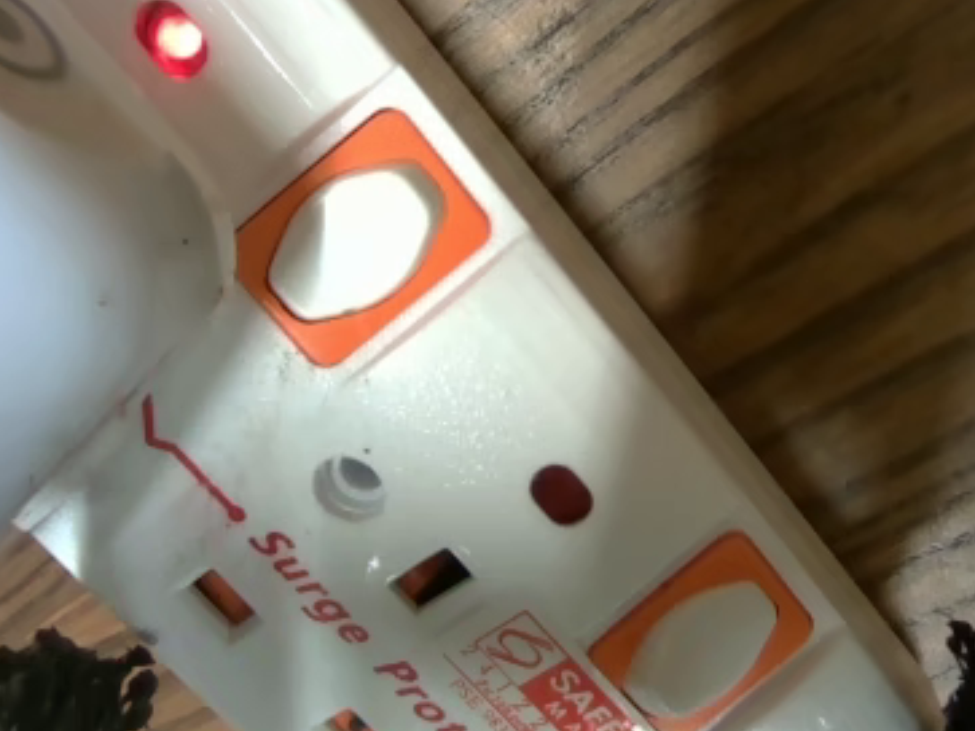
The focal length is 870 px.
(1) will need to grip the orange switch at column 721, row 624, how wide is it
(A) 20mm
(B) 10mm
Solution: A
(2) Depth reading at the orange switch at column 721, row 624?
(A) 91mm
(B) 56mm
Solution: A
